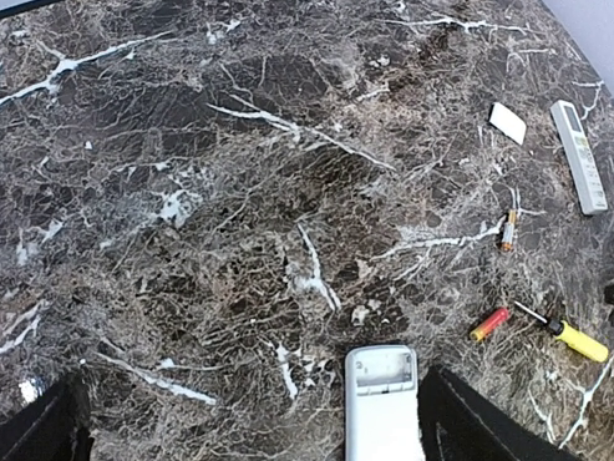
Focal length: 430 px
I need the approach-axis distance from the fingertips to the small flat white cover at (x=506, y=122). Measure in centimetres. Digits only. 34.0
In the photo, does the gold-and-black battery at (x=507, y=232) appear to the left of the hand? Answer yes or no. No.
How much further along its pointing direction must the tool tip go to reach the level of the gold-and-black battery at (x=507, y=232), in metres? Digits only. 0.233
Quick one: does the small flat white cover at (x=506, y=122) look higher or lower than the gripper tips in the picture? Higher.
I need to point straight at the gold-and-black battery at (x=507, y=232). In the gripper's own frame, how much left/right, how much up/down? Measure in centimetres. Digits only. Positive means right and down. 24.2, 10.7
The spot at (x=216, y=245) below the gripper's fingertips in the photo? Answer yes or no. No.
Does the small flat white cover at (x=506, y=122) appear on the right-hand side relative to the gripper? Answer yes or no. Yes.
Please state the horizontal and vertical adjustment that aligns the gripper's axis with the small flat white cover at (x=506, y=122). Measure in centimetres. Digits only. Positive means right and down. 28.6, 3.2
